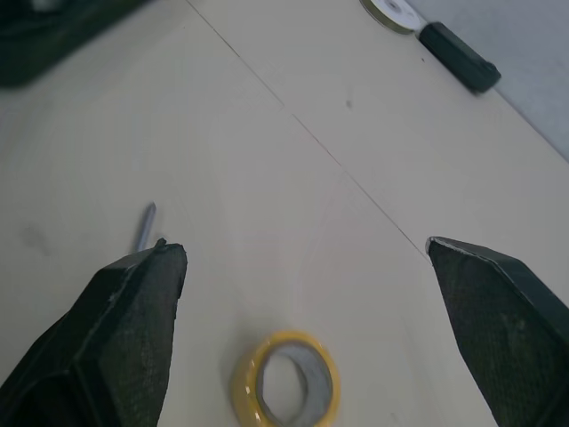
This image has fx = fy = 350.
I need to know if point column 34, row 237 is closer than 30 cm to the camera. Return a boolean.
true
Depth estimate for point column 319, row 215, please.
That's 22.8 cm.
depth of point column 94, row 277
I'd estimate 7.1 cm.
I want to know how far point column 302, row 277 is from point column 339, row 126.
Straight line: 15.1 cm.
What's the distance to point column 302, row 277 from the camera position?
Approximately 19.5 cm.
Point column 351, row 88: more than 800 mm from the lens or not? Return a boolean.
false
